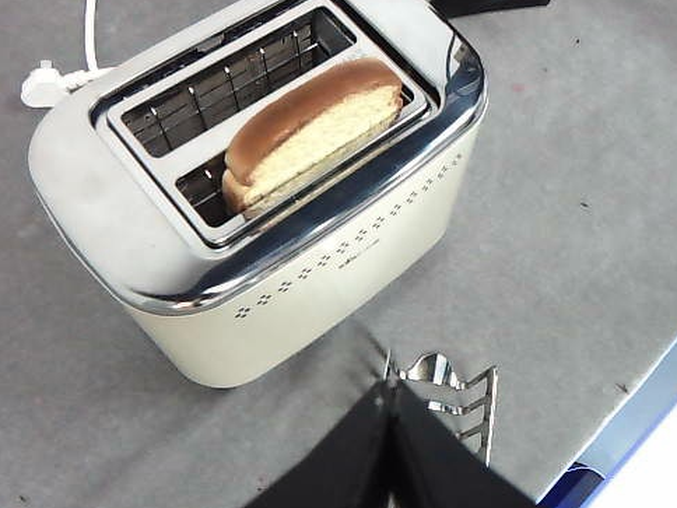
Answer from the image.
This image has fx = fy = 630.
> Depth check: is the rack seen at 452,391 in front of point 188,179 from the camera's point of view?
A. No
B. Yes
A
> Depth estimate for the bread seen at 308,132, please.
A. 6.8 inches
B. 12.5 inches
B
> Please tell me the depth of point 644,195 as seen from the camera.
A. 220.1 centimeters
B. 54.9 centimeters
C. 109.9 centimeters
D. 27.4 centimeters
B
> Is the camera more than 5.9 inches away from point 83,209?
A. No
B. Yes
B
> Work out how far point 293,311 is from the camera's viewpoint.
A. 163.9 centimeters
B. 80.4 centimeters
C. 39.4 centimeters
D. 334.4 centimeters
C
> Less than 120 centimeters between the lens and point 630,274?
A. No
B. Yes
B
